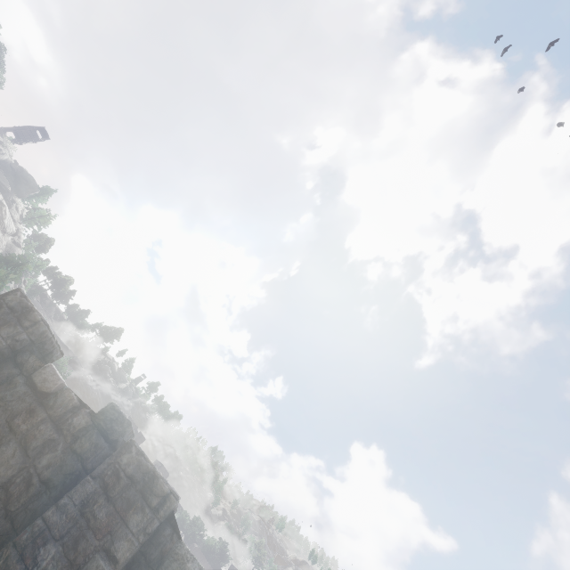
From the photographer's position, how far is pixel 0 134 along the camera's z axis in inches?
2499

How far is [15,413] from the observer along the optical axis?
16.4 feet

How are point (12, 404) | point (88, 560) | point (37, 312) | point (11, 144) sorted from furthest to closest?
point (11, 144)
point (37, 312)
point (12, 404)
point (88, 560)

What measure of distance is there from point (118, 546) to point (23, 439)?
2.46 metres

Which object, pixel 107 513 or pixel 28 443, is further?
pixel 28 443

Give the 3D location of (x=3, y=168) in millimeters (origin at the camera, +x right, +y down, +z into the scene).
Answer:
(-60487, -24940, 61156)

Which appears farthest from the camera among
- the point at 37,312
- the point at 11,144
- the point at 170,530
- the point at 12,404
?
the point at 11,144

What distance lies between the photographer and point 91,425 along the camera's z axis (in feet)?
17.0

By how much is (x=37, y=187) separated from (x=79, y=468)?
282 feet

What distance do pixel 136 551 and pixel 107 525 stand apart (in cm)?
58

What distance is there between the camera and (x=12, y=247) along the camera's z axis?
57188 mm

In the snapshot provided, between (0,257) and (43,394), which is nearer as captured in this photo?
(43,394)

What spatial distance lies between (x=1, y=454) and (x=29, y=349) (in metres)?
1.97

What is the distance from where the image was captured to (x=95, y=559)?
3832mm

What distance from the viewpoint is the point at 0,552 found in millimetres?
3676

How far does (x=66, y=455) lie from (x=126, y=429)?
2.96 ft

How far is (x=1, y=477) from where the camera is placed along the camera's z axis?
14.5 ft

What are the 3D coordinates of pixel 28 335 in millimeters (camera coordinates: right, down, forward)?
(-5036, 986, 5586)

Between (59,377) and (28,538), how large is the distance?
8.23 ft

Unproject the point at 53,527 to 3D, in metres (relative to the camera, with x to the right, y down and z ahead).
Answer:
(-3.19, 3.35, 3.94)

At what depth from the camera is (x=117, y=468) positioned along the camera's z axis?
455 centimetres

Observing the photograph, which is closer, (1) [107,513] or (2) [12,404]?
(1) [107,513]

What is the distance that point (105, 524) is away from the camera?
410 cm
